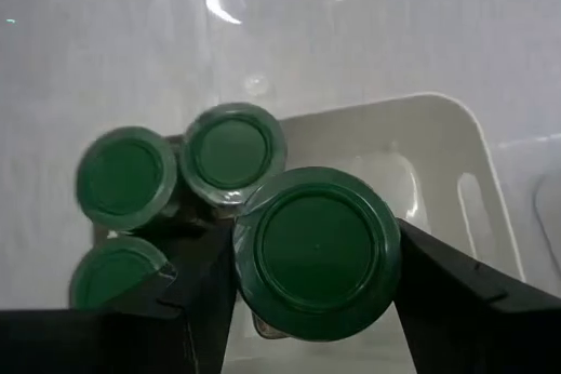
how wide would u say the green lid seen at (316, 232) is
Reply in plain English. In reality, the green lid seen at (316, 232) is 39 mm wide.
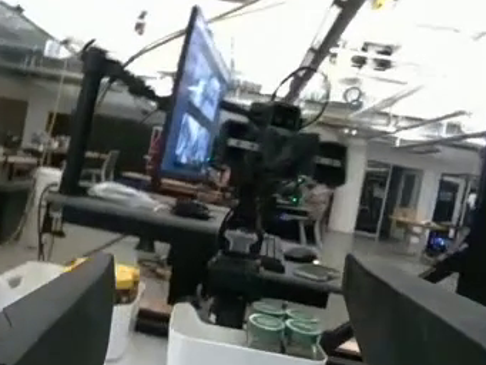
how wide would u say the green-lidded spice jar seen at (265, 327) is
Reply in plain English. In reality, the green-lidded spice jar seen at (265, 327) is 43 mm wide.
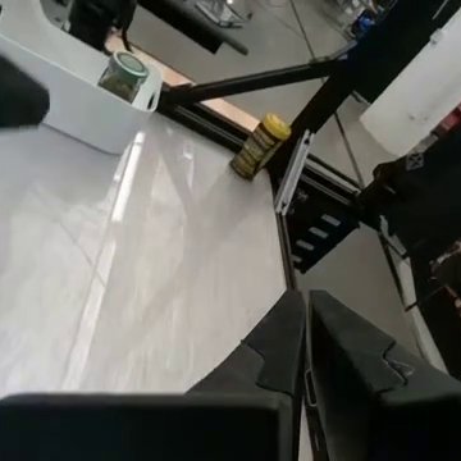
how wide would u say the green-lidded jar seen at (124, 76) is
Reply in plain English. In reality, the green-lidded jar seen at (124, 76) is 41 mm wide.
